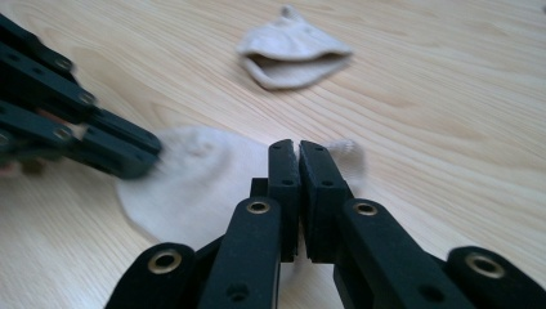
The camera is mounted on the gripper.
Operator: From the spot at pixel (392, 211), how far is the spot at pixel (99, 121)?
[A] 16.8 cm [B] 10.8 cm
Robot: [A] 16.8 cm
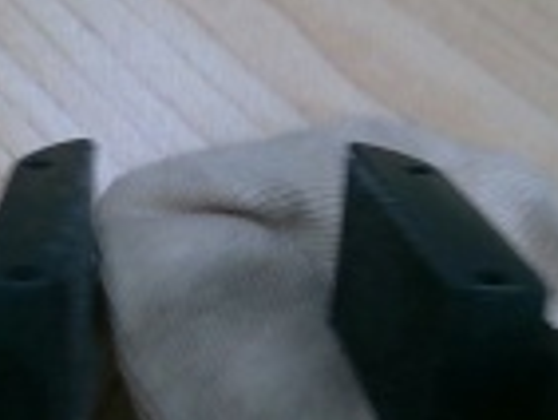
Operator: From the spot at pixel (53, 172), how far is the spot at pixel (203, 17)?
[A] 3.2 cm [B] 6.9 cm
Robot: [B] 6.9 cm
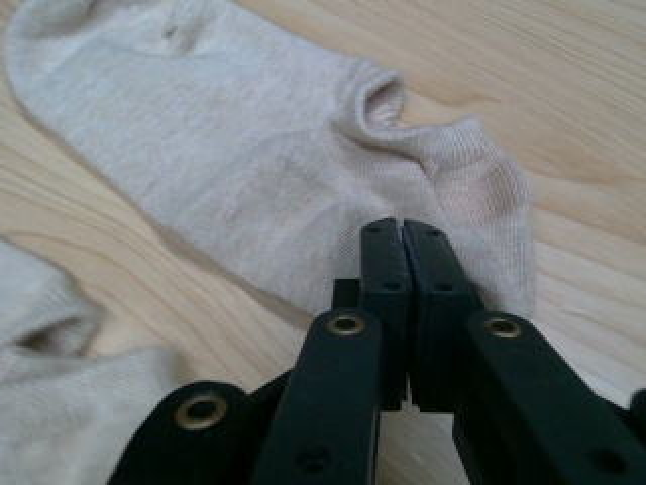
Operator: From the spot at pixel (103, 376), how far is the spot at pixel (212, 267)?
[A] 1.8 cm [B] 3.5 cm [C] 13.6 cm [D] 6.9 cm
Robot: [B] 3.5 cm
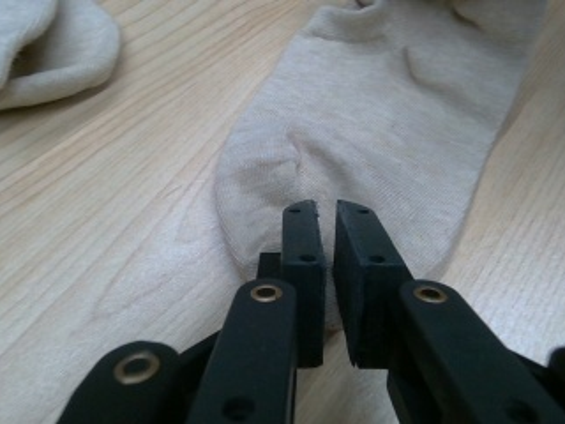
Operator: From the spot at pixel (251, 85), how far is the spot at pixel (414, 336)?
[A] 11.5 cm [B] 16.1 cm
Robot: [A] 11.5 cm
